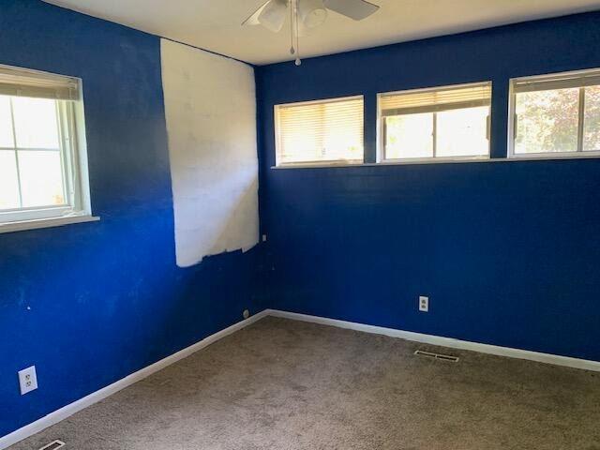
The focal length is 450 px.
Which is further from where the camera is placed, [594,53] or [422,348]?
[422,348]

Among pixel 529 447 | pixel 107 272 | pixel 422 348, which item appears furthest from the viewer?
pixel 422 348

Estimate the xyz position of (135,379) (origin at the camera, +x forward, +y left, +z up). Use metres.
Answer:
(2.99, 1.10, -1.04)

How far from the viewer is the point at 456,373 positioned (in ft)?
9.84

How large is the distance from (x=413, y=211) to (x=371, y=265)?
588mm

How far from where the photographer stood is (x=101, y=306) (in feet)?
9.12

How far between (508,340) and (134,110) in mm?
3087

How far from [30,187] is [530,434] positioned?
3.00 m

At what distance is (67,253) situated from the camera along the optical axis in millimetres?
2572

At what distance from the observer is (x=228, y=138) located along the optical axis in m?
3.78

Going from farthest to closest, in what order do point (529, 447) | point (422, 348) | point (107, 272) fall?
point (422, 348)
point (107, 272)
point (529, 447)

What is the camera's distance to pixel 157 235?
3.16 meters

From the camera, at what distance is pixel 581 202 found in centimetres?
294

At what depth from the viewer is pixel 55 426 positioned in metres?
2.48

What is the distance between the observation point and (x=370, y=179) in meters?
3.66

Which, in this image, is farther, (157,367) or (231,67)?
(231,67)

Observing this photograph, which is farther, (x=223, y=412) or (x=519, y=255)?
(x=519, y=255)

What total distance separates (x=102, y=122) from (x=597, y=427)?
3.29 m

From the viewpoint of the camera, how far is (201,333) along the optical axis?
3572 millimetres

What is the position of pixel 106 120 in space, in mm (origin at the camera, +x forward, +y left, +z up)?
(2758, 1198, 647)

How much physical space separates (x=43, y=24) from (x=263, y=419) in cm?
247

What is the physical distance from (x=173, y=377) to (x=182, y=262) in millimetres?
823

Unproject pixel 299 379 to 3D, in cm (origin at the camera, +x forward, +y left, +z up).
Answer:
(297, 0, -103)
